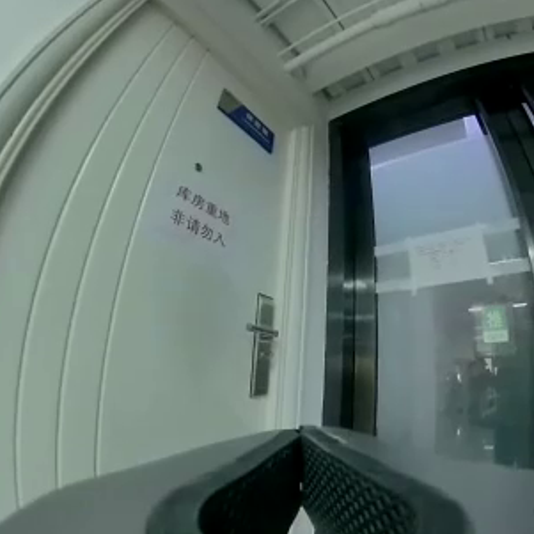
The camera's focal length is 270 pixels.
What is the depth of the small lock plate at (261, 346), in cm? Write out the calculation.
Physical size ≈ 33.2 cm
Edge pixels: (260, 293), (265, 394)
Apparent size = √((265 - 260)² + (394 - 293)²) = 101 px
Distance from the camera = focal length · physical size / apparent size = 270 · 33.2 / 101 = 88.8 cm
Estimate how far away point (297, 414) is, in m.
0.884
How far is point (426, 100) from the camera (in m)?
1.185
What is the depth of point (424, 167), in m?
1.195
